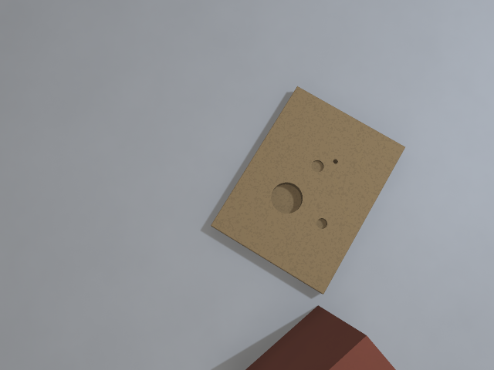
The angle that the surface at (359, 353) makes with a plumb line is 90°.
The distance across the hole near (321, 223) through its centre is 1 cm.
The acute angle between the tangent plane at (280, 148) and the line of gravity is 90°.
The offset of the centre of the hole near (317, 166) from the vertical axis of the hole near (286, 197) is 4 cm.
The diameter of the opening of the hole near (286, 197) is 3 cm.
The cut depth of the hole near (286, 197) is 1 cm.
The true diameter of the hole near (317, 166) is 1 cm.
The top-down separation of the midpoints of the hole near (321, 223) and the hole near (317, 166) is 5 cm.
